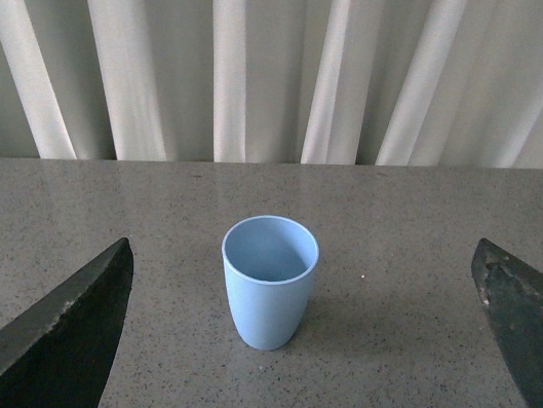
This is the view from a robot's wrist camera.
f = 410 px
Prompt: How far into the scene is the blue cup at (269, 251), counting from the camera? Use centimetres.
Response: ~38.7 cm

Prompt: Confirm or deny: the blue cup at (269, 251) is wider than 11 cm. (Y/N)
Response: N

